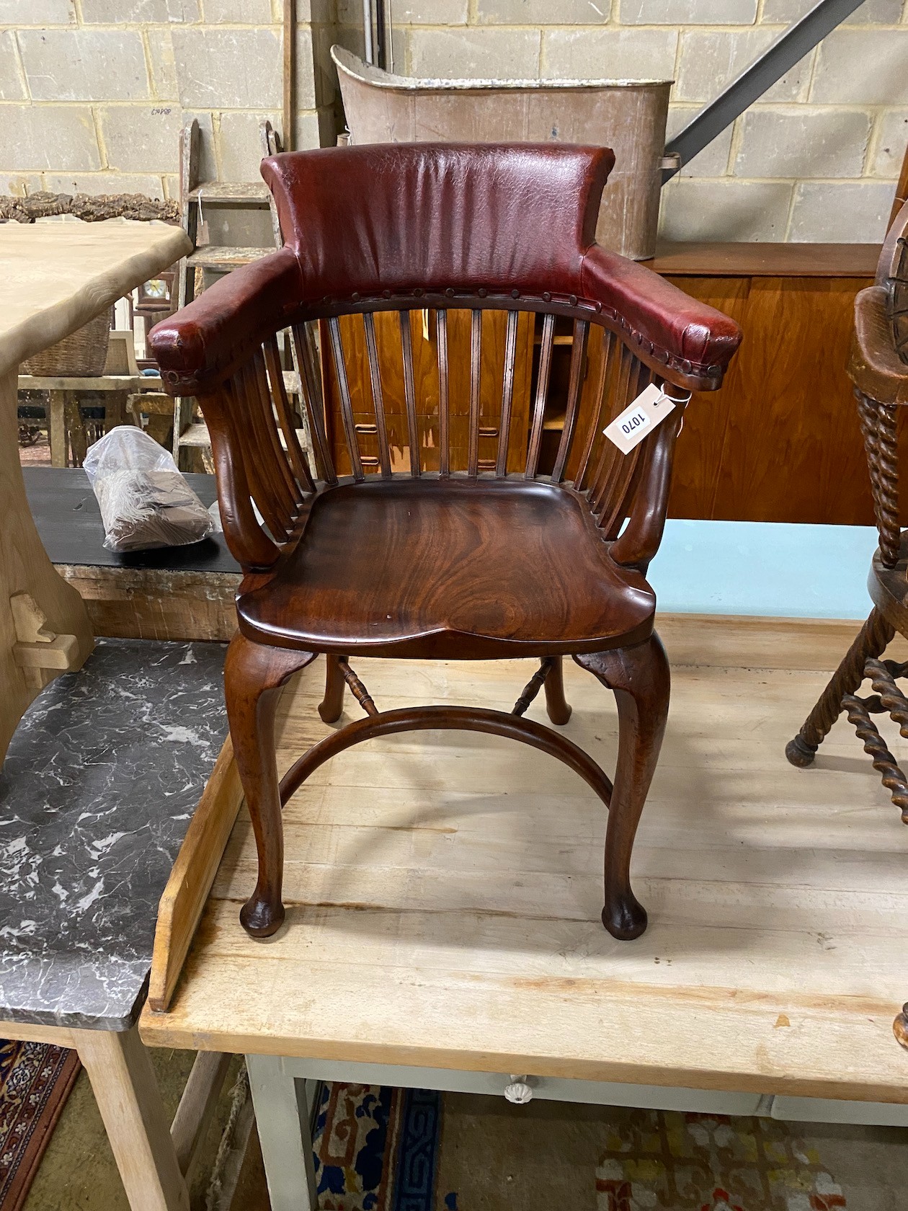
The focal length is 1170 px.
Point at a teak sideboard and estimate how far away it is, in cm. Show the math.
Position in the image: (724, 427)
Endpoints: (327, 379), (850, 389)
Span in pixels = √((850 − 327)² + (389 − 379)²) = 523 px
Real span ≈ 123.1 cm
Distance from the camera = focal length × real span ÷ span in pixels = 1170 × 123.1 ÷ 523 = 275.4 cm
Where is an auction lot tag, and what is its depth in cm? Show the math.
Position in the image: (639, 418)
Endpoints: (614, 443), (664, 393)
Span in pixels = √((664 − 614)² + (443 − 393)²) = 71 px
Real span ≈ 7.6 cm
Distance from the camera = focal length × real span ÷ span in pixels = 1170 × 7.6 ÷ 71 = 125.2 cm
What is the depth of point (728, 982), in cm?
139.9
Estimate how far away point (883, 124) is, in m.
2.826
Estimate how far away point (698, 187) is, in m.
2.926
